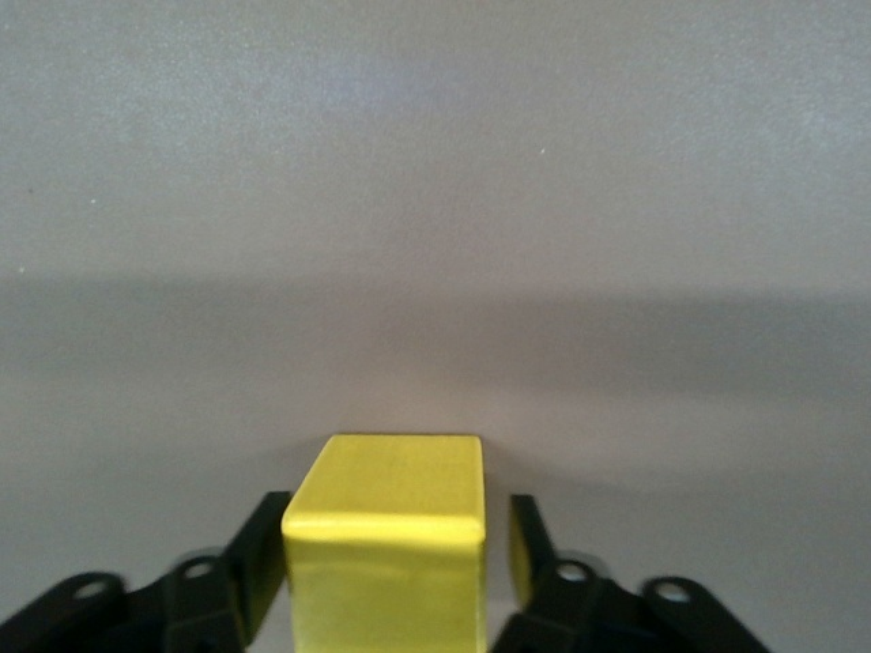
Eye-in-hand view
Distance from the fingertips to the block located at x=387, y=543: four centimetres.
